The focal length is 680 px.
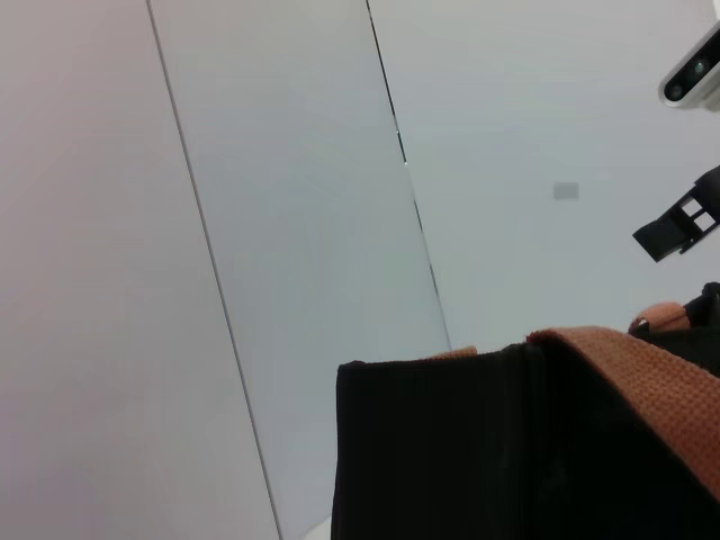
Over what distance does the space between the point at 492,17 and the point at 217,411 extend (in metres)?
0.625

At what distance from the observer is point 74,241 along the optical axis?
0.507 metres

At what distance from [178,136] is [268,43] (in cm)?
20.6

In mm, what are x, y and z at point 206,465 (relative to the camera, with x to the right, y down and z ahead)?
(-121, 159, 569)

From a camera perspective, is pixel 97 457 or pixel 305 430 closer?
pixel 97 457

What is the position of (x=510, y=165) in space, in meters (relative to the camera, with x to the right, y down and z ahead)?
(0.207, -0.142, 0.904)

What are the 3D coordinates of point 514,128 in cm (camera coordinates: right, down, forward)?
(21.1, -18.9, 89.8)

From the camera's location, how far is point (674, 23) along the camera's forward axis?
0.812 m

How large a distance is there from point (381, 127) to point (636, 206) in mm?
341

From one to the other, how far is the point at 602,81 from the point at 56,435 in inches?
28.43

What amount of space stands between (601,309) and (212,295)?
0.509 metres

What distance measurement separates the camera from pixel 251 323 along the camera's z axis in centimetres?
64.7

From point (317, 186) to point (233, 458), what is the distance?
328 millimetres

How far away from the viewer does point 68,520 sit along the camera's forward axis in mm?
461

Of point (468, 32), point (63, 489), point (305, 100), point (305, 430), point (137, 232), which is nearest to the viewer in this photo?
point (63, 489)

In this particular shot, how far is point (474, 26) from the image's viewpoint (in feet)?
2.994

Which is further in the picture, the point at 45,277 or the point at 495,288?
the point at 495,288

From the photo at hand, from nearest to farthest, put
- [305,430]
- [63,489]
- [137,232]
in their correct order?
[63,489]
[137,232]
[305,430]

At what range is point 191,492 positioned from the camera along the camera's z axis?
552 mm

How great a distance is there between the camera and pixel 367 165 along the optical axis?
0.886 m

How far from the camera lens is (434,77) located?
3.083 ft

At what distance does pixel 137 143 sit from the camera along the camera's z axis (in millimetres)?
575

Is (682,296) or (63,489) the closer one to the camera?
(63,489)
